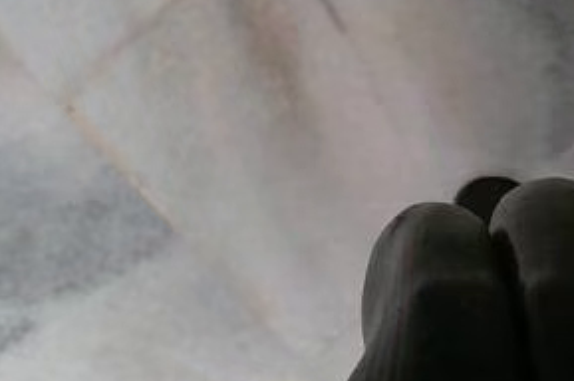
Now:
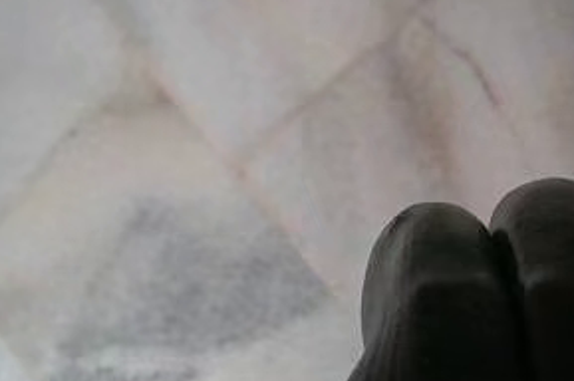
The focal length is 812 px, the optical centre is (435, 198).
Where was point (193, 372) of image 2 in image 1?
[29, 324]
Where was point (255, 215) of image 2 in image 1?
[88, 153]
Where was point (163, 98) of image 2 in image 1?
out of view
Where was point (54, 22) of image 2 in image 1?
out of view
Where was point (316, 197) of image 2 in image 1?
[155, 132]
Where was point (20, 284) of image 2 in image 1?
out of view
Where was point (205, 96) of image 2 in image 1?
[25, 24]
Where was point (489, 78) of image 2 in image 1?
[335, 2]
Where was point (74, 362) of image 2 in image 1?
out of view
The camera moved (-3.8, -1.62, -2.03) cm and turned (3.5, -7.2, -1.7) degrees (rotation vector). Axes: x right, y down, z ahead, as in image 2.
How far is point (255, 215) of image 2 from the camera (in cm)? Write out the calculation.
In image 1: (88, 153)
Lens distortion: small
Without the rotation = (88, 153) rotated by (-3.5, 7.2, 1.7) degrees = (204, 195)
Disparity in x = 204 - 255 = -51 px
Pixels from centre = 204 - 435 = -231 px
Depth = (focal length · move right - pixels from centre · move ahead) / disparity = (812 · (-3.8) - (-231) · (-2.03)) / (-51) = (-3085.6 - 468.93) / (-51) = -3554.53 / (-51) = 69.7 cm
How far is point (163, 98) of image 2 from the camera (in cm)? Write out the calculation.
In image 1: out of view, so can't triangulate
Estimated depth ≈ 69.6 cm
